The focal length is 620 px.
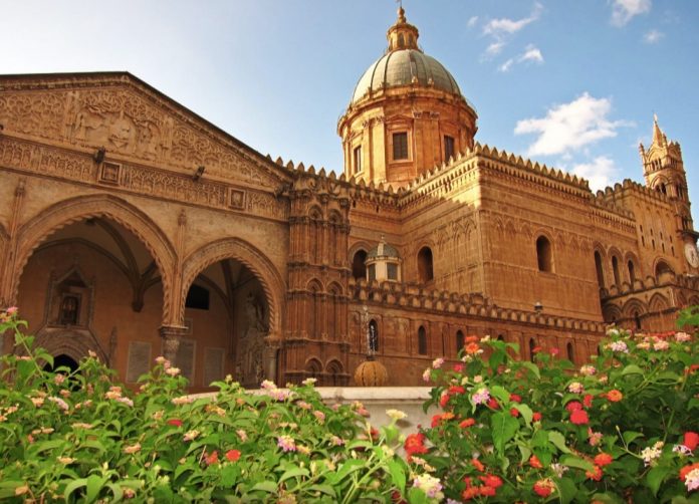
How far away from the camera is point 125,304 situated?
2203 cm

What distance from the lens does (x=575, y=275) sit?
1314 inches

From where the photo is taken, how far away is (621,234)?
38.8m

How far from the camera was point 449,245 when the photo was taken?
106ft

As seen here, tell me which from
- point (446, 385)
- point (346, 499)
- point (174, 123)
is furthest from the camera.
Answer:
point (174, 123)

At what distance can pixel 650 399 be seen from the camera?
179 inches

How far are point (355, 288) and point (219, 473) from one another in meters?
19.4

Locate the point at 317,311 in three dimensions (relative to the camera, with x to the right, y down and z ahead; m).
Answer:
(-1.04, 1.96, 20.38)

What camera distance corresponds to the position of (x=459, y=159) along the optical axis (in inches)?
1289

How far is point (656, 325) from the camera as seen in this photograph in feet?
103

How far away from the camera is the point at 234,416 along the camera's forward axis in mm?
4547

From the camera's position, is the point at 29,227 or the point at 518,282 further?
the point at 518,282

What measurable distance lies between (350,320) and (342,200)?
170 inches

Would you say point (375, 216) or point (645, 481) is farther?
point (375, 216)

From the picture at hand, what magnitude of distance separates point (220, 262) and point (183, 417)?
1925 cm

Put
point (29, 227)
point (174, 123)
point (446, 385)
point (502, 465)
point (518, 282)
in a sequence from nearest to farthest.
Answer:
point (502, 465), point (446, 385), point (29, 227), point (174, 123), point (518, 282)

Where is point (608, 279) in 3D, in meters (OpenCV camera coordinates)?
(15.29, 1.63, 36.69)

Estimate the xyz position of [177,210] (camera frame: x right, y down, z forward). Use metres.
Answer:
(-5.36, -1.30, 19.33)

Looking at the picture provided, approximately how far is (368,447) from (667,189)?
50.9 meters

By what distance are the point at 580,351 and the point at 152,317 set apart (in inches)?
765

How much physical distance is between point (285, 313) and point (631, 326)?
2121 centimetres

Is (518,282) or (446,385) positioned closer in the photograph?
(446,385)

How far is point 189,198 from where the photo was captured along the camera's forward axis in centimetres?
1964
